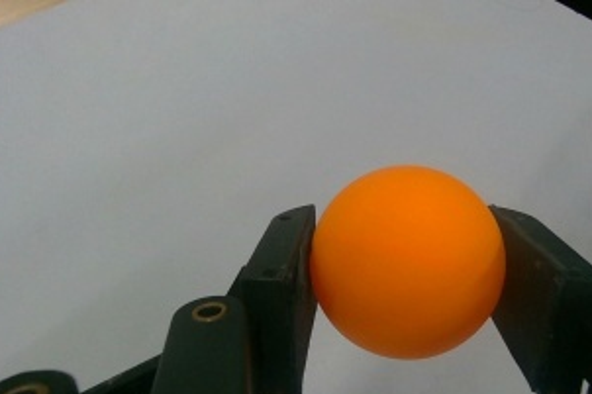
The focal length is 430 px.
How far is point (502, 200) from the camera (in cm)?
24.5
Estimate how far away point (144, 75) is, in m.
0.247
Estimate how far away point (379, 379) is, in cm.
18.4
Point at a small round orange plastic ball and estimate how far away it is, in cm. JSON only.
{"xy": [406, 249], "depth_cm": 8.2}
